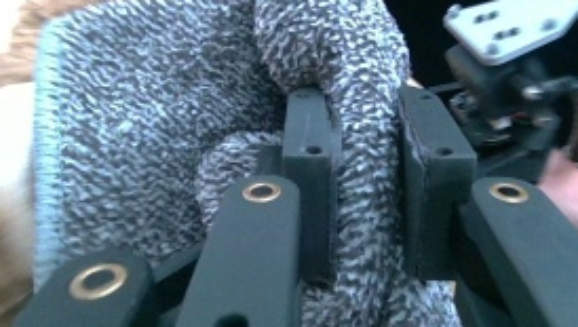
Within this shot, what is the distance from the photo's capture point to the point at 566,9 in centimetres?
22.3

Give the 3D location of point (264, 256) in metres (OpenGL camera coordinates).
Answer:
(-0.003, -0.012, -0.062)

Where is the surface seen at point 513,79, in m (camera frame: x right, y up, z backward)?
(0.112, 0.042, -0.216)

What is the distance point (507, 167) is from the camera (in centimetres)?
23.1

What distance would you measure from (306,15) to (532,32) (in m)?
0.17

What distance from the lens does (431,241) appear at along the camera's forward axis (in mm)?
82

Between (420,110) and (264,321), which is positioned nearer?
(264,321)

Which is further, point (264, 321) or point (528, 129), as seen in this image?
point (528, 129)

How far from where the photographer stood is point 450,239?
0.264 ft

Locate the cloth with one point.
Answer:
(190, 77)

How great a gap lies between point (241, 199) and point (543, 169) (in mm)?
216

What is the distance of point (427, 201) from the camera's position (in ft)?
0.26

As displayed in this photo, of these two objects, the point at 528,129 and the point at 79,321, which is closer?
the point at 79,321

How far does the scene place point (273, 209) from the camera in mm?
71

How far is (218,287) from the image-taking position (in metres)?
0.06

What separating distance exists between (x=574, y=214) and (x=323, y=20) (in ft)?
0.79

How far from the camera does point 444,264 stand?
84 millimetres
